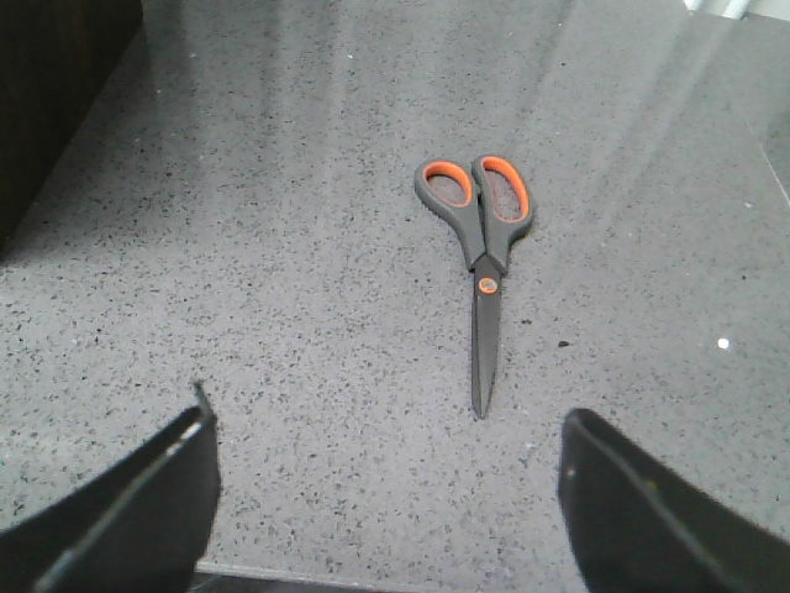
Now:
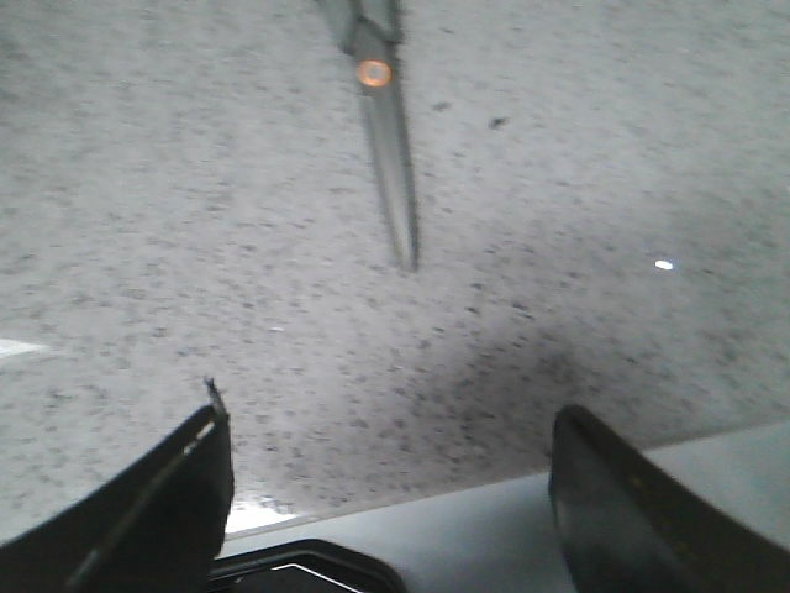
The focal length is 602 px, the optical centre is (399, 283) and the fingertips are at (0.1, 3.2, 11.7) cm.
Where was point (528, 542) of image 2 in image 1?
out of view
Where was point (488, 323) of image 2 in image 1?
[532, 474]
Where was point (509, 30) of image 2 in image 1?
[580, 294]
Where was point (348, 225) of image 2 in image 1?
[442, 372]
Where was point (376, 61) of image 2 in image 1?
[491, 279]
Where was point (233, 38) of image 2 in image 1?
[397, 240]
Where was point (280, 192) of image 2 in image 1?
[401, 336]
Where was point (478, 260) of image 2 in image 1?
[532, 427]
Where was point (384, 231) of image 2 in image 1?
[467, 384]
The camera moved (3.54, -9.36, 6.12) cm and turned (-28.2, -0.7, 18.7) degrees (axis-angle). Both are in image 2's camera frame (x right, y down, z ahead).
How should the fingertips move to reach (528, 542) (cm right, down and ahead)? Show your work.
Match in image 1: out of view, so can't triangulate
Depth by eye ≈ 21.5 cm
Right of the camera = (x - centre x) × depth / focal length = (528 - 399) × 21.5 / 602 = 4.6 cm
Down from the camera = (y - centre y) × depth / focal length = (542 - 283) × 21.5 / 602 = 9.2 cm
From the fingertips = (right, down, depth) - fingertips = (4.6, 9.2, 21.5) - (0.1, 3.2, 11.7) = (4.5, 6.0, 9.8) cm
Is that point where the fingertips would close? no
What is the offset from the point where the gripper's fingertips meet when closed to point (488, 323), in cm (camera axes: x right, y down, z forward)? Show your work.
Match in image 1: (532, 474)
Lens distortion: small
With the camera's turn undone = (532, 474) rotated by (28.2, 0.7, -18.7) degrees = (543, 122)
Shift in y = 122 - 323 = -201 px
Pixels from centre = 122 - 283 = -161 px
Depth = (focal length × move down - pixels from centre × move ahead) / shift = (602 × (-9.36) - (-161) × 6.12) / (-201) = (-5634.72 - (-985.32)) / (-201) = -4649.4 / (-201) = 23.1 cm
Right of the camera = (x - centre x) × depth / focal length = (488 - 399) × 23.1 / 602 = 3.4 cm
Down from the camera = (y - centre y) × depth / focal length = (323 - 283) × 23.1 / 602 = 1.5 cm
From the fingertips = (right, down, depth) - fingertips = (3.4, 1.5, 23.1) - (0.1, 3.2, 11.7) = (3.3, -1.7, 11.4) cm
Is that point where the fingertips would close? no
